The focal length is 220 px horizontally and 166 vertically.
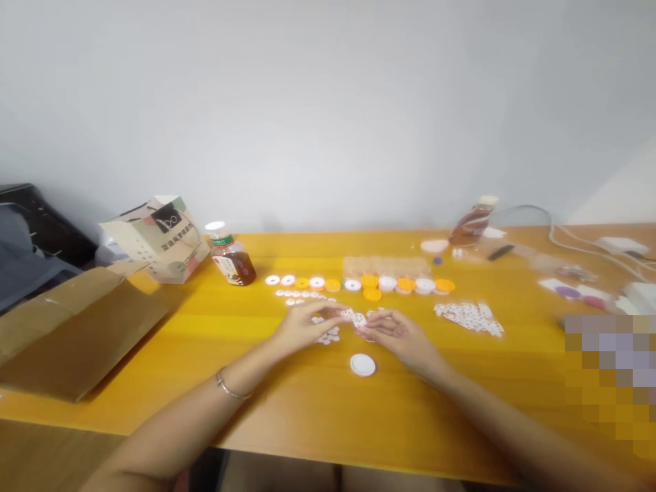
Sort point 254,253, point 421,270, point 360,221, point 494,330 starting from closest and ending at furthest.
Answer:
point 494,330, point 421,270, point 254,253, point 360,221

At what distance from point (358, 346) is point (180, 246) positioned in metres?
0.459

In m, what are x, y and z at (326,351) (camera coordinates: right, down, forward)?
(-0.004, 0.227, 0.350)

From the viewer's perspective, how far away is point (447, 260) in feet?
1.830

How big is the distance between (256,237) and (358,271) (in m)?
0.367

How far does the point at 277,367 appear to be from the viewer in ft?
1.067

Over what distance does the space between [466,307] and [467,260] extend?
174 millimetres

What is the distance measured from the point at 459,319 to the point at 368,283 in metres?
0.166

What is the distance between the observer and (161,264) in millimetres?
429

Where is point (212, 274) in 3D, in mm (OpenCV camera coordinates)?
(-298, 99, 514)

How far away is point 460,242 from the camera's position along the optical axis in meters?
0.622

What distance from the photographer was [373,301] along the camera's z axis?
0.447 m

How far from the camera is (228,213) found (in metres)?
1.306

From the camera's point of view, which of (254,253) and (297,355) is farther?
(254,253)

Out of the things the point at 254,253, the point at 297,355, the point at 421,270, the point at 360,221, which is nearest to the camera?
the point at 297,355

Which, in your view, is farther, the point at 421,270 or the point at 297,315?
the point at 421,270

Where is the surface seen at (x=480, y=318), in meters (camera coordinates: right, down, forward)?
(0.258, 0.167, 0.418)

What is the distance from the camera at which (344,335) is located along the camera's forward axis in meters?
0.375

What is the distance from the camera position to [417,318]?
1.361 ft

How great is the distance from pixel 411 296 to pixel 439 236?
0.315 m

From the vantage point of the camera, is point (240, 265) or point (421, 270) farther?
point (421, 270)

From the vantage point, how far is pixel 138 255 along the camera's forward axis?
40.7 cm

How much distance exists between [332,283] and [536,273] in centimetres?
42.4
